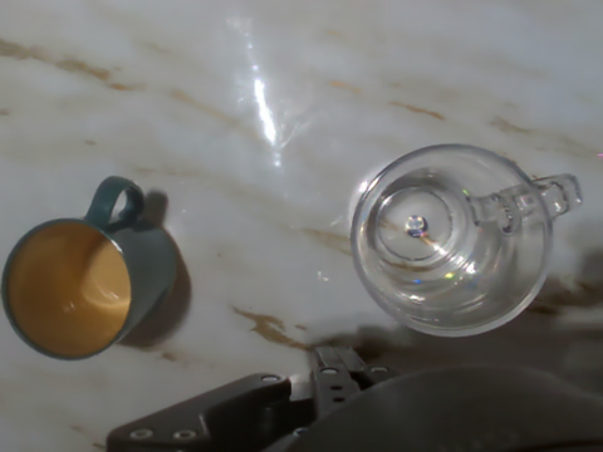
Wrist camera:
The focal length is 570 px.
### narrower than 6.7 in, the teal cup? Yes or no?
yes

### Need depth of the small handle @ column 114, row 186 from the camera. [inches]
13.6

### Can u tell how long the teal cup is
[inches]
4.8

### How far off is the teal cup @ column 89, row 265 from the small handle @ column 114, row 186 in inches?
4.4

